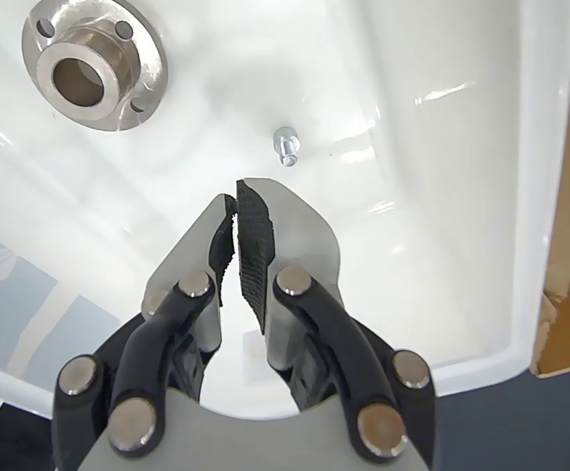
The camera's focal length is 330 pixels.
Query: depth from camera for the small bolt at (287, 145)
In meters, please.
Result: 0.157
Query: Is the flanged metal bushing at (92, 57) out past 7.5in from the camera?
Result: no
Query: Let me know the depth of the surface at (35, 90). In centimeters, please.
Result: 13.1
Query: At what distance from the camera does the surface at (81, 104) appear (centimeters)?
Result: 12.3
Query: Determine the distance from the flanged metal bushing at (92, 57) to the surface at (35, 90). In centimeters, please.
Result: 4.6
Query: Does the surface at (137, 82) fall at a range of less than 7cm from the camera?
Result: no
